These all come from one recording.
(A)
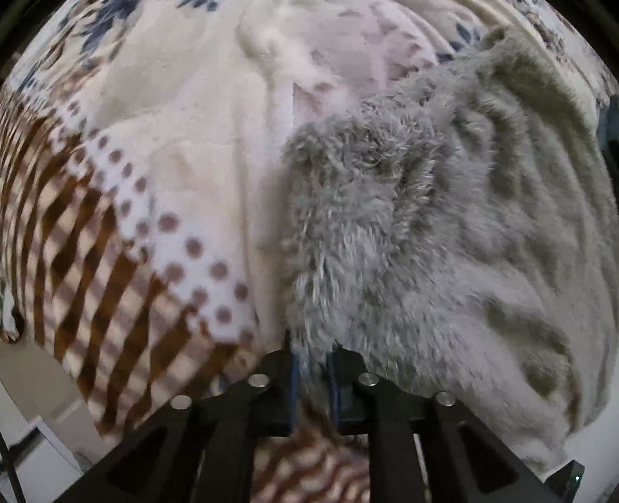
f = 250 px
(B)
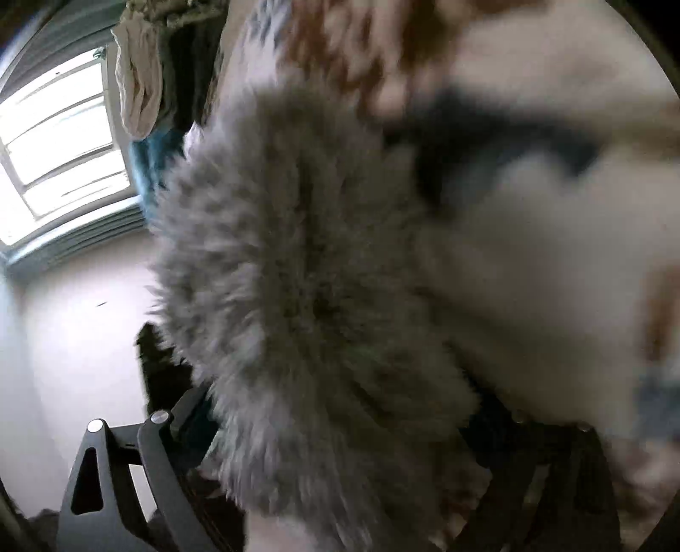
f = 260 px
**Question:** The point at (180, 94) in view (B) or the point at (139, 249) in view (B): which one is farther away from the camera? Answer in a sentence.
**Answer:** As for the point at (180, 94) in view (B) and the point at (139, 249) in view (B), the farther away is the point at (139, 249) in view (B).

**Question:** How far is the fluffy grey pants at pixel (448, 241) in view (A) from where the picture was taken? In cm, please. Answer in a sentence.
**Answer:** The range from the camera to the fluffy grey pants at pixel (448, 241) in view (A) is 11.8 centimetres.

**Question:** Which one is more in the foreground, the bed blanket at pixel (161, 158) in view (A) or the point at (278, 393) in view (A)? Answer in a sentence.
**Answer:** Of the bed blanket at pixel (161, 158) in view (A) and the point at (278, 393) in view (A), the shallower in depth is the point at (278, 393) in view (A).

